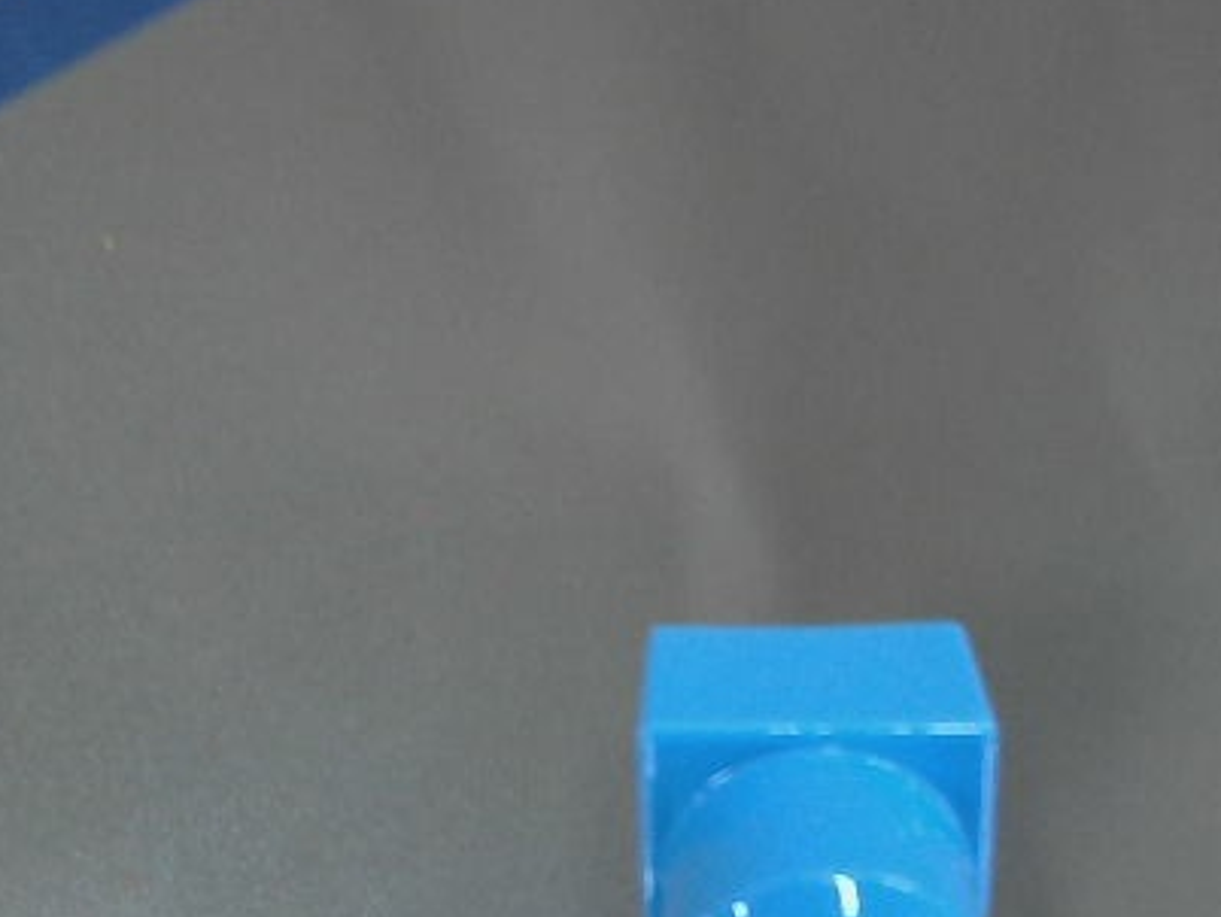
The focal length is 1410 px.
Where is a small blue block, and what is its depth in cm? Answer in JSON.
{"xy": [818, 760], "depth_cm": 13.5}
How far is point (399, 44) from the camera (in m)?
0.16
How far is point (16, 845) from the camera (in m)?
0.18
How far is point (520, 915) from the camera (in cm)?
18.7
